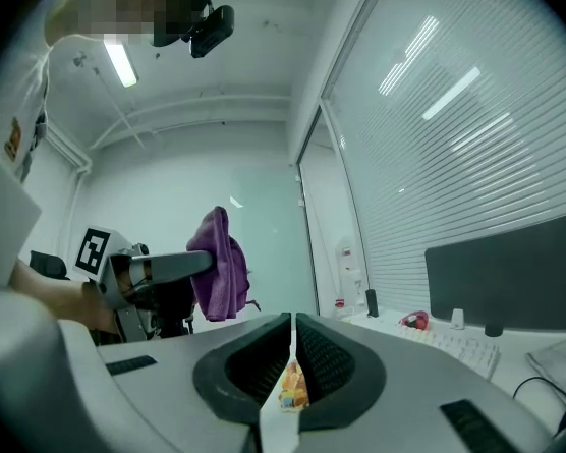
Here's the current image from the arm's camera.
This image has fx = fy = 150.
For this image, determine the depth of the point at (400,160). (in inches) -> 20.3 in
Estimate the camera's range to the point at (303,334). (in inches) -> 3.4 in
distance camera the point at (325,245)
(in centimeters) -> 203.1 cm
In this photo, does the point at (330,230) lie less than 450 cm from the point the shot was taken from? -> Yes
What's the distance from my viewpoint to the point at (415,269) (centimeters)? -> 46.6 cm
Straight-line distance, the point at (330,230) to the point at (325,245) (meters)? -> 0.227 m
